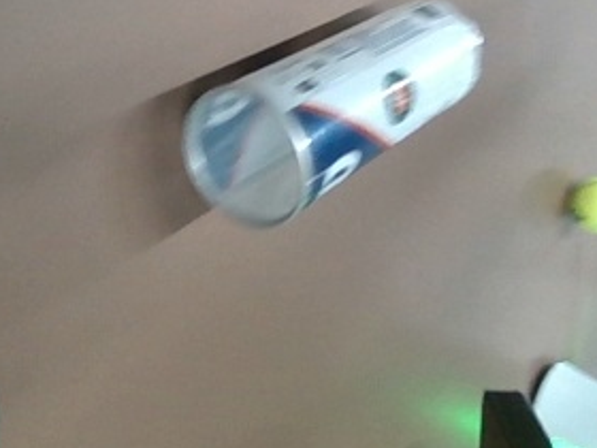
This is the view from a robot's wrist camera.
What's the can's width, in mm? Approx. 68 millimetres
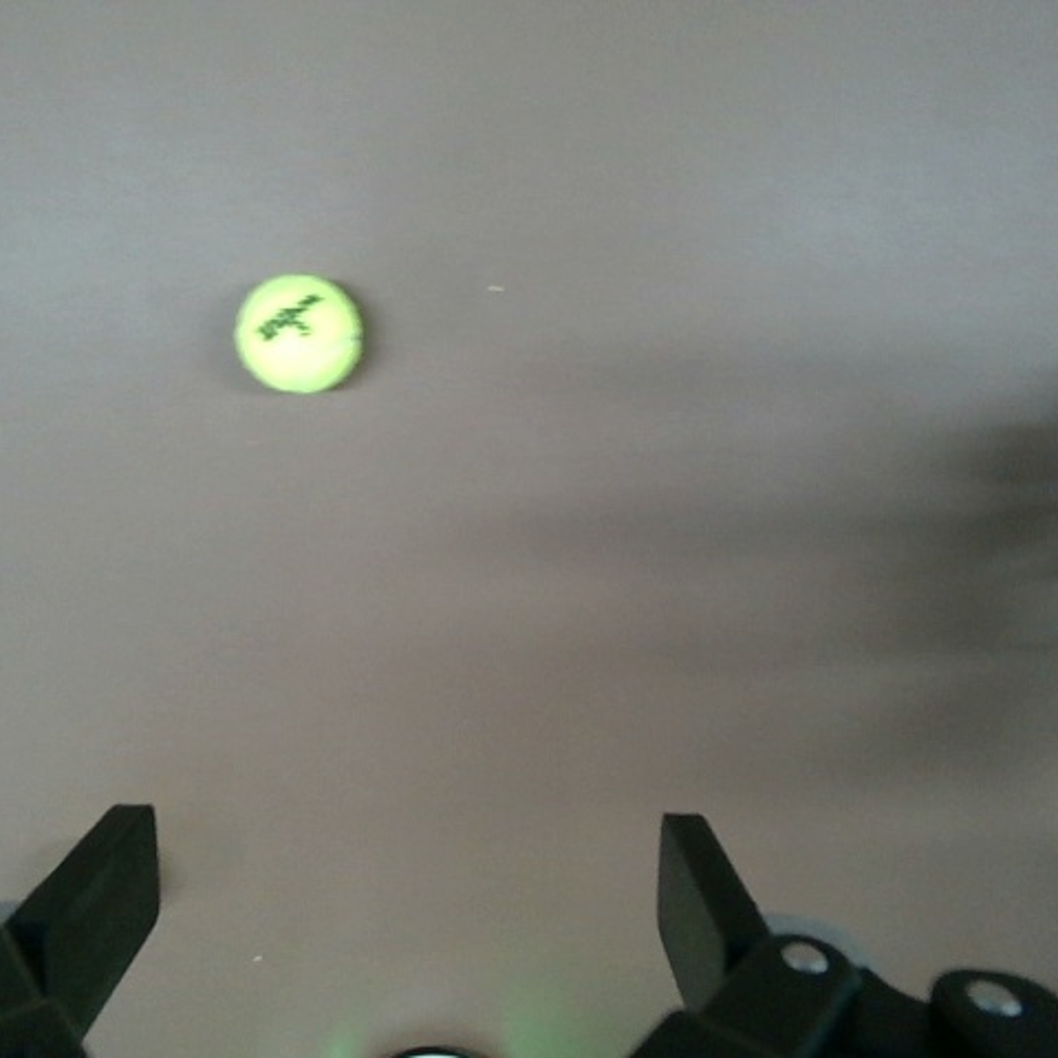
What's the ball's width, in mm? Approx. 76 millimetres
